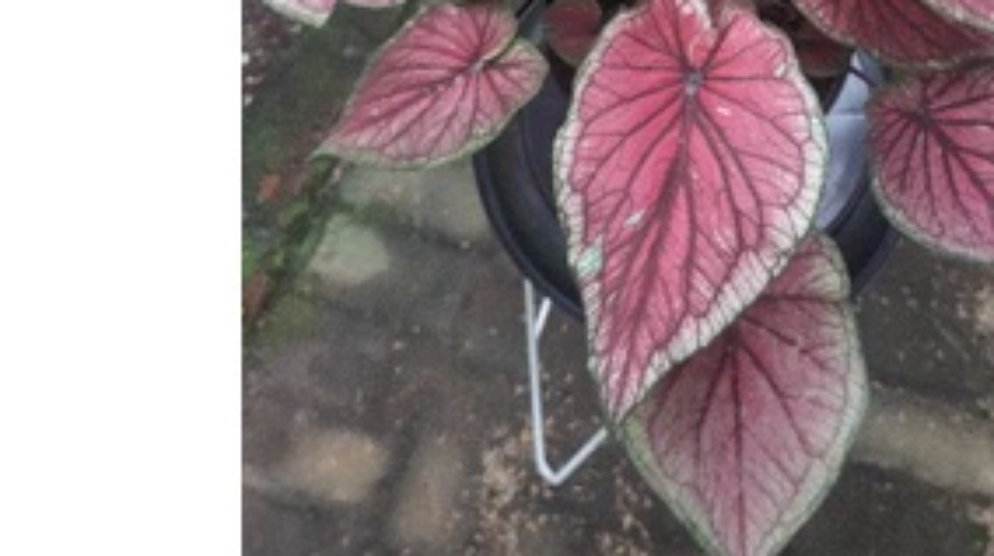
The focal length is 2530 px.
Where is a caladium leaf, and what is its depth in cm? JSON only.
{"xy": [680, 180], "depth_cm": 100.8}
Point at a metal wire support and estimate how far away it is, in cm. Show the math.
Pixel: (537, 407)
Opposite edges: (526, 281), (561, 484)
Size in the image = √((561 − 526)² + (484 − 281)²) = 206 px
True size ≈ 11.3 cm
Distance from the camera = focal length × true size ÷ size in the image = 2530 × 11.3 ÷ 206 = 138.8 cm
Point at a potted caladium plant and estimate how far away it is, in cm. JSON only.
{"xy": [698, 15], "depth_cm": 104.1}
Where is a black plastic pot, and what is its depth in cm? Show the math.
Pixel: (544, 229)
Opposite edges: (481, 194), (869, 190)
Size in the image = √((869 − 481)² + (194 − 190)²) = 388 px
True size ≈ 18.4 cm
Distance from the camera = focal length × true size ÷ size in the image = 2530 × 18.4 ÷ 388 = 120.0 cm
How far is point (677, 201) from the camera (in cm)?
100.3
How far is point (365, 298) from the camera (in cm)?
146.5
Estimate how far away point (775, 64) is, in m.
1.019
